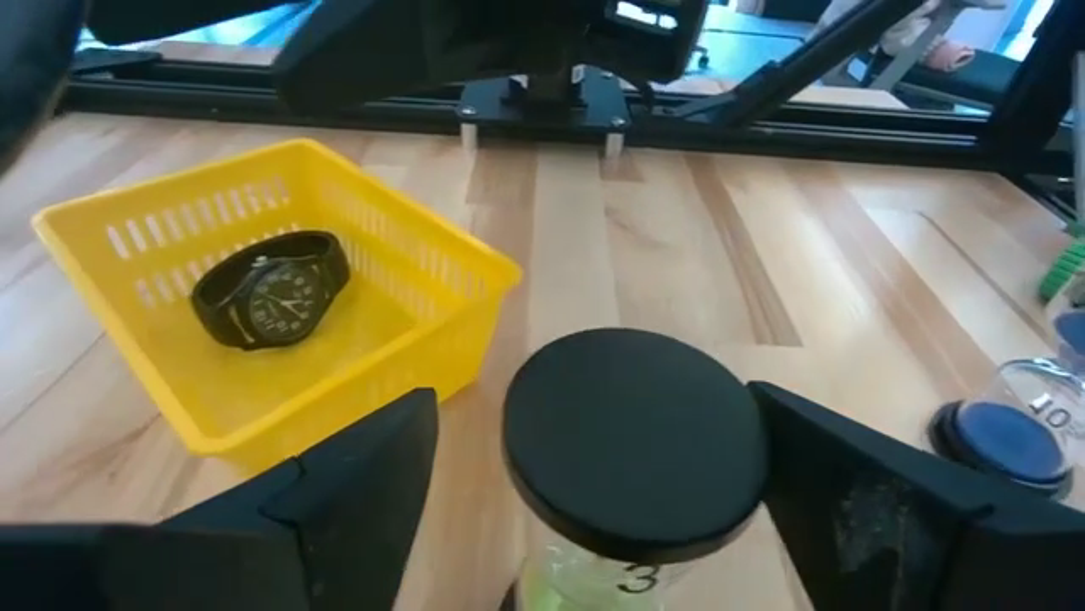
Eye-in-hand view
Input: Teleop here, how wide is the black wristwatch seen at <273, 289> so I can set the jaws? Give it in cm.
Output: 6.3 centimeters.
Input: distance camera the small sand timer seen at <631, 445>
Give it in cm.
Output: 8.7 centimeters.
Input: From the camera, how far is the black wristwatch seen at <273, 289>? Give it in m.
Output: 0.222 meters.
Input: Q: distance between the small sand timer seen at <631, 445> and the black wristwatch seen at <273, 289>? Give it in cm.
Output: 18.6 centimeters.
